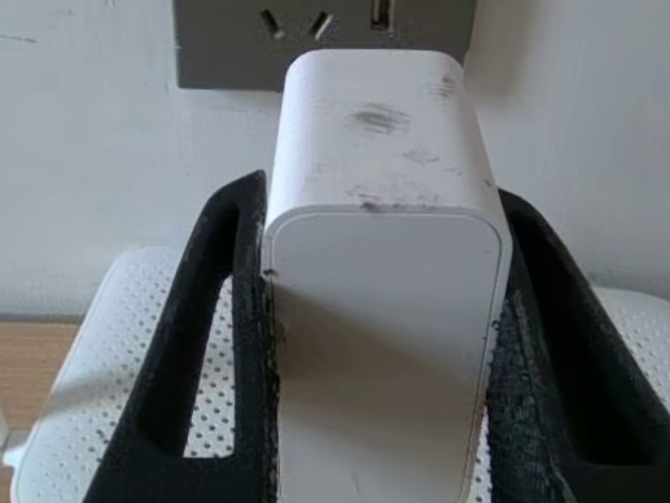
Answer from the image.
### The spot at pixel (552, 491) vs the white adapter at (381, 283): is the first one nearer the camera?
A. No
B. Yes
B

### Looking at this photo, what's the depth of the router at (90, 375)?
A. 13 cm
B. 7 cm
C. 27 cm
C

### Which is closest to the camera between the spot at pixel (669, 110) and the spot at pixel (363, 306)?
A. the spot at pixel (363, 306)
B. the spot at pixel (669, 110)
A

